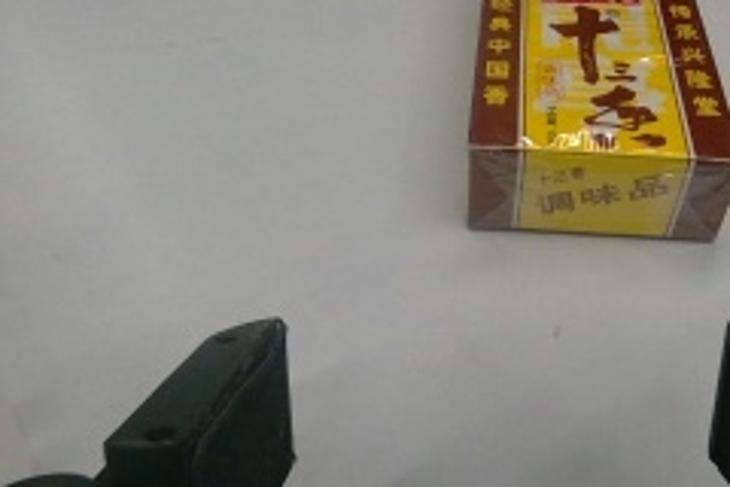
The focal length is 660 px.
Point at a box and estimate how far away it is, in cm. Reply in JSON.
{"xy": [606, 150], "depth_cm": 13.7}
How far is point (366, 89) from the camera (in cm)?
19.3
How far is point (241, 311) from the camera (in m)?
0.143
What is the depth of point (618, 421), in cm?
12.6
